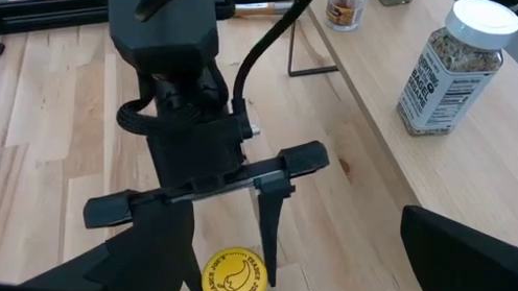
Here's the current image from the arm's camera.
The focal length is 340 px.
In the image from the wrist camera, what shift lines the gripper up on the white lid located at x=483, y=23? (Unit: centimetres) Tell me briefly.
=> Adjust 13.2 centimeters right and 6.3 centimeters up.
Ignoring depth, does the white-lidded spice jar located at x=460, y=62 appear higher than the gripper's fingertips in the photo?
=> Yes.
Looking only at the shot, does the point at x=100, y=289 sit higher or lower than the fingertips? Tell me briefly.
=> The point at x=100, y=289 is lower in the shot.
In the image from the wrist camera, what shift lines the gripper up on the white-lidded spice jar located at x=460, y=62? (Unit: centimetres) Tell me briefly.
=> Adjust 12.6 centimeters right and 3.7 centimeters up.
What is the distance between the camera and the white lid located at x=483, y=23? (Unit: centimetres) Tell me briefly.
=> The white lid located at x=483, y=23 sits about 22.3 centimeters away.
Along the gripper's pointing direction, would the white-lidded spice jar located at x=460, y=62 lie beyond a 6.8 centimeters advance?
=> yes
